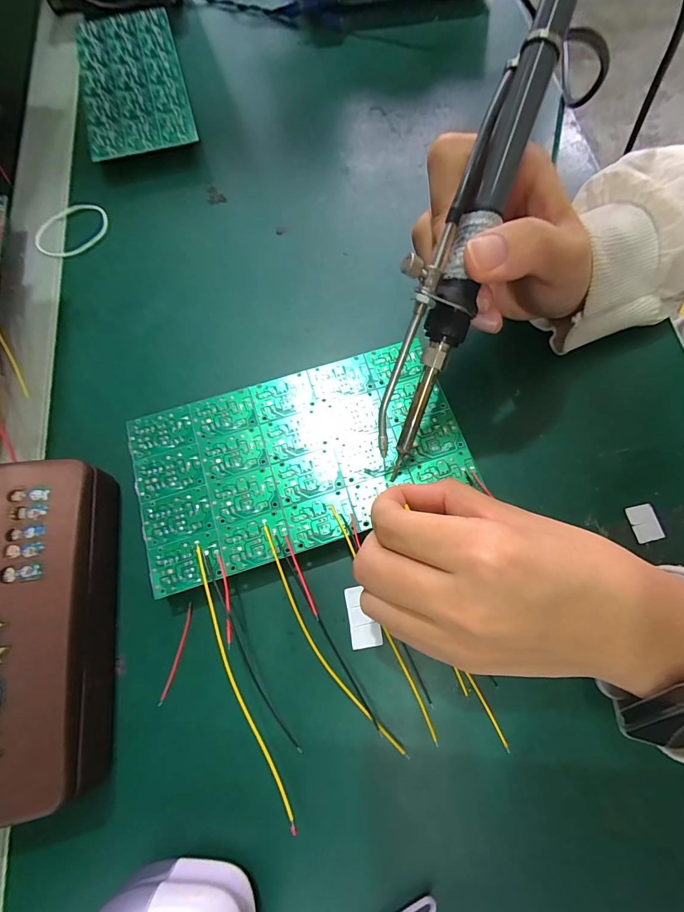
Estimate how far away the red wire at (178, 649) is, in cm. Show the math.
Edge pixels: (191, 604), (160, 707)
Physical size ≈ 5.3 cm
Size in pixels = √((191 − 160)² + (707 − 604)²) = 108 px
Focal length ≈ 370 px
Distance from the camera = focal length × physical size ÷ size in pixels = 370 × 5.3 ÷ 108 = 18.2 cm
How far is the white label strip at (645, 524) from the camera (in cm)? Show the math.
Edge pixels: (637, 505), (653, 541)
Physical size ≈ 2.2 cm
Size in pixels = √((653 − 637)² + (541 − 505)²) = 39 px
Distance from the camera = focal length × physical size ÷ size in pixels = 370 × 2.2 ÷ 39 = 20.9 cm
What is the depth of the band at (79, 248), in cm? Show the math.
Edge pixels: (38, 252), (106, 212)
Physical size ≈ 5.6 cm
Size in pixels = √((106 − 38)² + (252 − 212)²) = 79 px
Distance from the camera = focal length × physical size ÷ size in pixels = 370 × 5.6 ÷ 79 = 26.2 cm
